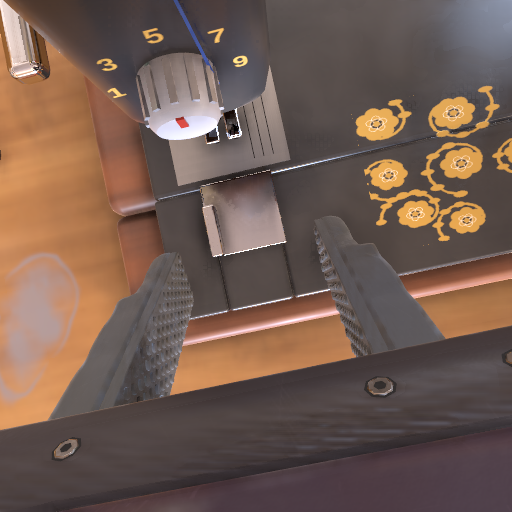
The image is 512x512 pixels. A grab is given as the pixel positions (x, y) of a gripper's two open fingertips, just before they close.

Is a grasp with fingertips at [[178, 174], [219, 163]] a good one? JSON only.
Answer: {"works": false, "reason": "misses"}

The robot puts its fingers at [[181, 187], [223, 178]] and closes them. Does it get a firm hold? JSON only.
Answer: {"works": false, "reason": "misses"}

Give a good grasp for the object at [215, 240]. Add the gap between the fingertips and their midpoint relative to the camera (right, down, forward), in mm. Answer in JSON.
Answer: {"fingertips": [[187, 237], [242, 225]], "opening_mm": 29, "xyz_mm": [-21, -13, 226]}

